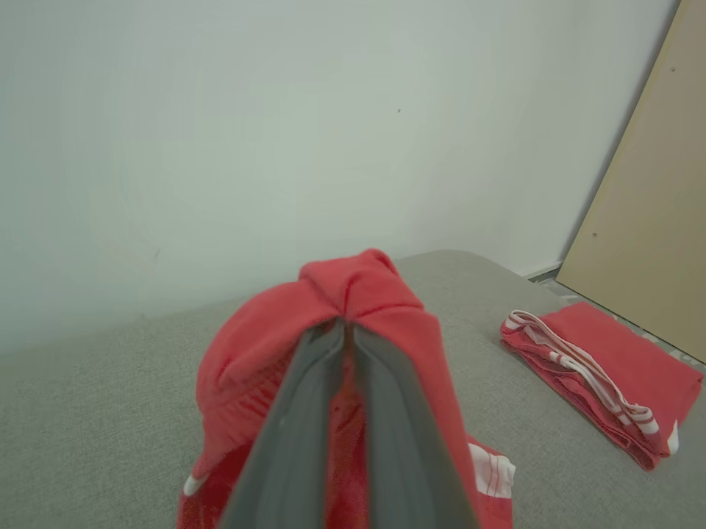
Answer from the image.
[INFO] distance between the spot at (x=487, y=246) and the spot at (x=80, y=29) (centimeters): 89
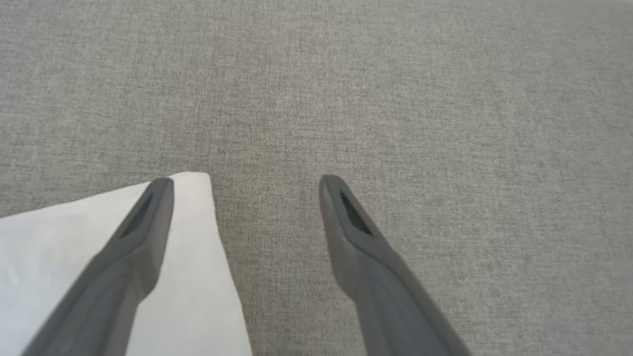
[INFO] distance between the spot at (x=347, y=267) and the spot at (x=340, y=146) (centimeters): 7
